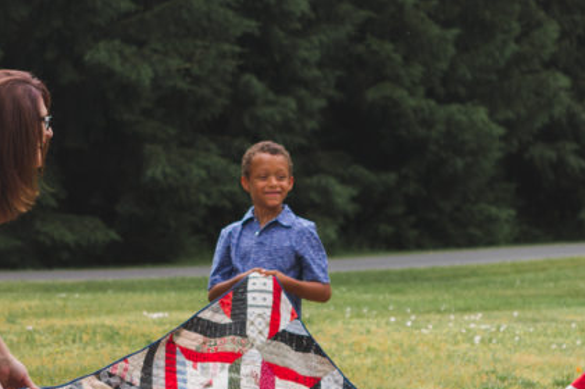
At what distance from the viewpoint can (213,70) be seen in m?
28.6

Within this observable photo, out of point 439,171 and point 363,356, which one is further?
point 439,171

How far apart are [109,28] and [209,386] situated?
23150 mm

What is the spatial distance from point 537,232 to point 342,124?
947 centimetres

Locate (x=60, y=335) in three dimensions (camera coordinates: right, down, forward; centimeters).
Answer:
(-228, 138, 1163)

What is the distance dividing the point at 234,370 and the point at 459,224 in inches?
1281

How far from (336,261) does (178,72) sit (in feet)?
18.7

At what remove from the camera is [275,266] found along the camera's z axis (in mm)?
5799

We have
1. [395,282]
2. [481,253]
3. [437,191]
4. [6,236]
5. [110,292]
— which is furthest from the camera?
[437,191]

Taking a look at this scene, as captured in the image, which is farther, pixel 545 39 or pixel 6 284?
pixel 545 39

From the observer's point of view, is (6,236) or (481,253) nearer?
(6,236)

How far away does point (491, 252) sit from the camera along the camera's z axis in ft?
105

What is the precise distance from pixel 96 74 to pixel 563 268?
1111 centimetres

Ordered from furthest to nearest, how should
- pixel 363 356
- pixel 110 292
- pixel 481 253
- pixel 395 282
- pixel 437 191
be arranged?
pixel 437 191 > pixel 481 253 > pixel 395 282 > pixel 110 292 > pixel 363 356

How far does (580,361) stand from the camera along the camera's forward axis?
11.0 metres

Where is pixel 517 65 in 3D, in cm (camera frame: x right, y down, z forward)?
(755, -428, 4151)

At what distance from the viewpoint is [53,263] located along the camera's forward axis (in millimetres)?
26855

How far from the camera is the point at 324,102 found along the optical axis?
1304 inches

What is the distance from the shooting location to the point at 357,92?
3621 cm

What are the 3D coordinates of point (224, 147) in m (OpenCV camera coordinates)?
(-1.72, -1.16, 30.25)

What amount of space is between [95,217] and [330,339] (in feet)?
54.0

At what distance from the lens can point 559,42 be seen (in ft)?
150

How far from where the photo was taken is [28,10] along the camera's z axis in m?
26.9
